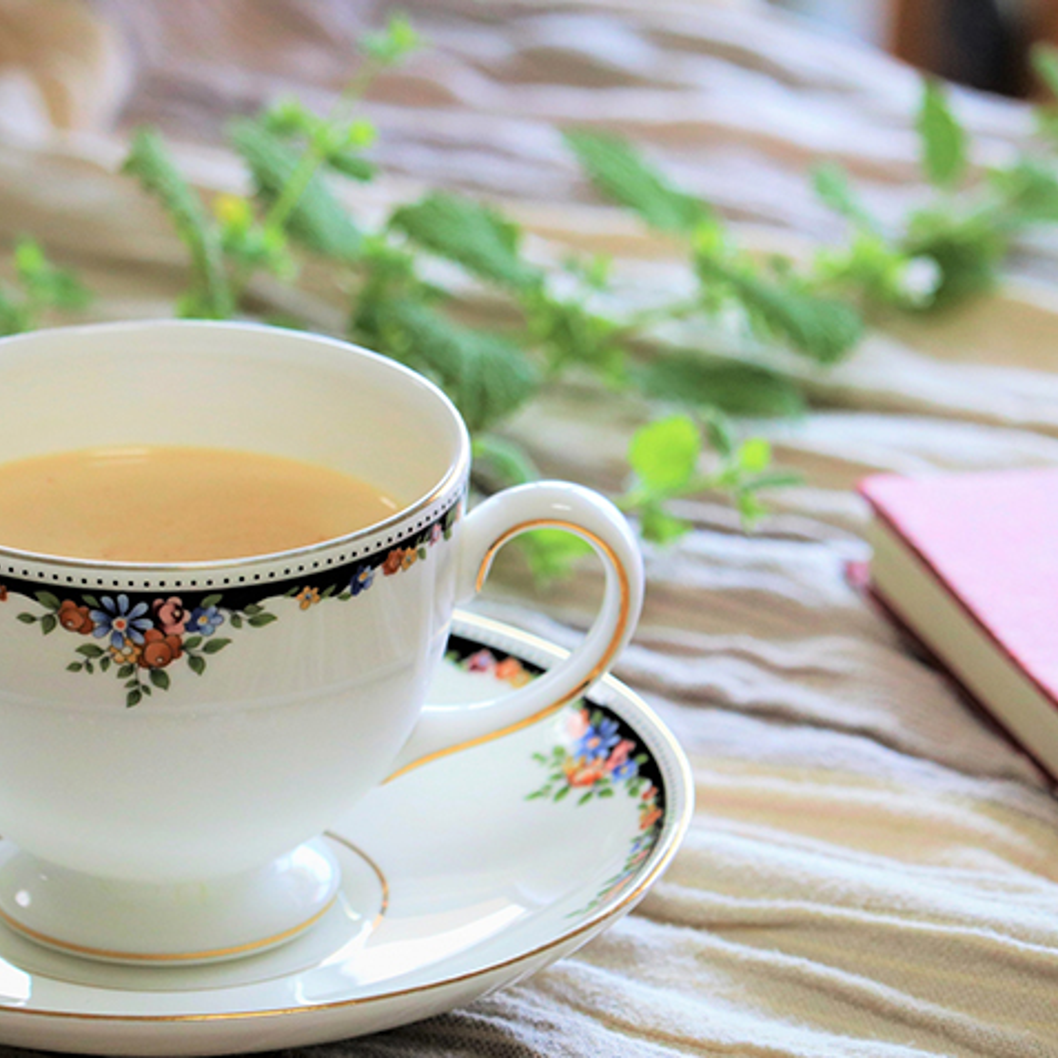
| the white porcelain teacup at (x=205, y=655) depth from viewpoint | 31.2 cm |
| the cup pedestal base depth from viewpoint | 34.2 cm |
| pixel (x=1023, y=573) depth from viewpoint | 45.3 cm |
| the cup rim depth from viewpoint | 30.7 cm |
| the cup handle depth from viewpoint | 35.6 cm |
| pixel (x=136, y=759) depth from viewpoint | 31.8 cm |
